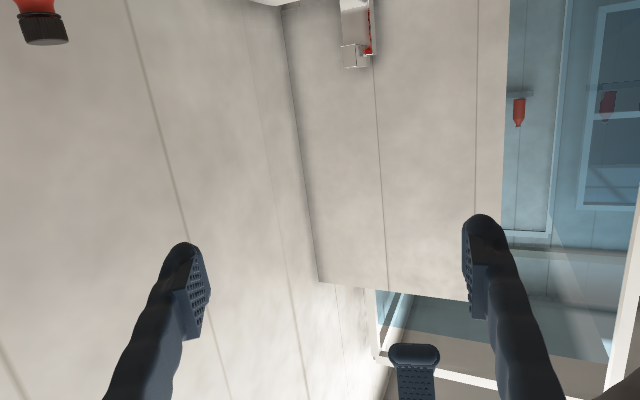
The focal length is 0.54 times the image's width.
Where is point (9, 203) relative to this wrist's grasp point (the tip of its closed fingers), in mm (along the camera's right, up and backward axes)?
(-305, 25, -164)

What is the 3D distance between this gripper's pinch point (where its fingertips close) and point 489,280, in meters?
0.074

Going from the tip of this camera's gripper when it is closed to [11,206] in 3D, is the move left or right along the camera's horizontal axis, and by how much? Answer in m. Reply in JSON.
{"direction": "left", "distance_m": 0.304}

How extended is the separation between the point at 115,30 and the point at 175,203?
235mm

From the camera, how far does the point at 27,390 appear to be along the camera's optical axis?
0.356 metres

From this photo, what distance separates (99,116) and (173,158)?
4.60 inches

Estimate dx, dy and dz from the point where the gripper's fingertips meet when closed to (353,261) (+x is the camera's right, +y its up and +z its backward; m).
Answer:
(0.083, -0.133, -0.746)

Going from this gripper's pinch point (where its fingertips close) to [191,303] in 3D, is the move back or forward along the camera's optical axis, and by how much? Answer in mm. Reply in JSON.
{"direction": "back", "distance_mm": 31}

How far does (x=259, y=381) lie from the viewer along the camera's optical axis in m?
0.733

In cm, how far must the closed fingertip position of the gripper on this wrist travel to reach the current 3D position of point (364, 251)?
73.7

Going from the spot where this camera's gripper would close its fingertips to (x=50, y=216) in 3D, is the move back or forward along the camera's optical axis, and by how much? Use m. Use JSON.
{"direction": "forward", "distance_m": 0.197}

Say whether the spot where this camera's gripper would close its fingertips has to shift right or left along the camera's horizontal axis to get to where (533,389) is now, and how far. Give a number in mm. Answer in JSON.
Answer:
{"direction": "right", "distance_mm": 43}

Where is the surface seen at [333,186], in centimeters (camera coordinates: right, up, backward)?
(3.3, 3.3, -86.9)

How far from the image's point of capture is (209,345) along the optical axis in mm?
594

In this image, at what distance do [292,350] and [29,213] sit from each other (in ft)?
2.160

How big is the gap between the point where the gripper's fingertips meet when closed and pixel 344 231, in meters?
0.730

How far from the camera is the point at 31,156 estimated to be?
35.4cm

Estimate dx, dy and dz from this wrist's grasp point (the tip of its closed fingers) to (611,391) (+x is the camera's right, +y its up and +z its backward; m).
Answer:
(0.254, -0.142, -0.137)

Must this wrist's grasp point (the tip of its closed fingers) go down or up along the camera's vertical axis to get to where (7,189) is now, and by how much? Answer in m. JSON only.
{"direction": "up", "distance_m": 0.038}

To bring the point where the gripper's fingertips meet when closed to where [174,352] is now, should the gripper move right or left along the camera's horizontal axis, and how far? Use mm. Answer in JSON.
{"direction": "left", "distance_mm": 57}
